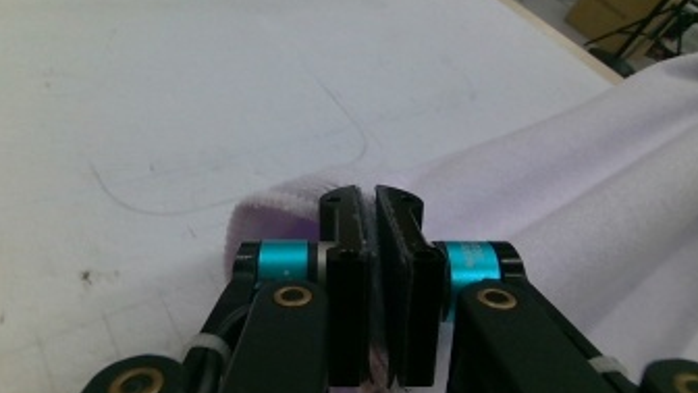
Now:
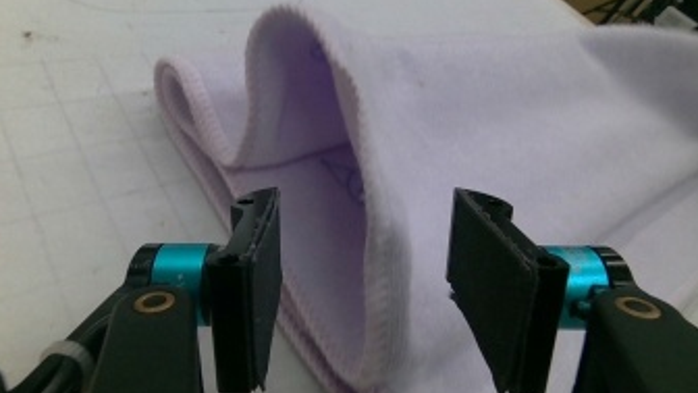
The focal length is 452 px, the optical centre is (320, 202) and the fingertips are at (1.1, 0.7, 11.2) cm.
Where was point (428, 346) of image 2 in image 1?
out of view
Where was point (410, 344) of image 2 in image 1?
out of view
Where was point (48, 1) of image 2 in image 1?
[104, 215]
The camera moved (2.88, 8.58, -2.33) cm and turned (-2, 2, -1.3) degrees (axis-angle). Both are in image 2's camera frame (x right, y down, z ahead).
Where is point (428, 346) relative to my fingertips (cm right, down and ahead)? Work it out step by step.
In image 1: out of view, so can't triangulate
Estimated depth ≈ 12.2 cm
Right of the camera = (x - centre x) * depth / focal length = (428 - 320) * 12.2 / 452 = 2.9 cm
Down from the camera = (y - centre y) * depth / focal length = (346 - 202) * 12.2 / 452 = 3.9 cm
Offset = (right, down, depth) - fingertips = (2.9, 3.9, 12.2) - (1.1, 0.7, 11.2) = (1.8, 3.2, 1.0) cm
Is that point where the fingertips would close? no
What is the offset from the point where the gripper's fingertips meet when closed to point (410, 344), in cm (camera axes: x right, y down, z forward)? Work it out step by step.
In image 1: out of view, so can't triangulate
Estimated depth ≈ 11.4 cm
Right of the camera = (x - centre x) * depth / focal length = (410 - 320) * 11.4 / 452 = 2.3 cm
Down from the camera = (y - centre y) * depth / focal length = (344 - 202) * 11.4 / 452 = 3.6 cm
Offset = (right, down, depth) - fingertips = (2.3, 3.6, 11.4) - (1.1, 0.7, 11.2) = (1.2, 2.9, 0.2) cm
Is that point where the fingertips would close? no
